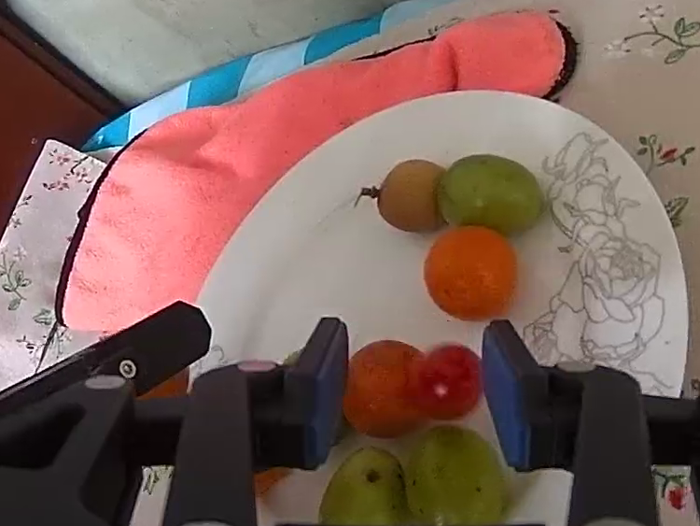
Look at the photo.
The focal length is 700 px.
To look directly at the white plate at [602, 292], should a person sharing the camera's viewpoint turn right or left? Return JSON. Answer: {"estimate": "right"}
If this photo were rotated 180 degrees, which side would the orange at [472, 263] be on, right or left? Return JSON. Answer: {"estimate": "left"}
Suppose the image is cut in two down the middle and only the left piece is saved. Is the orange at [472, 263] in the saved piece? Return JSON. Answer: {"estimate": "no"}
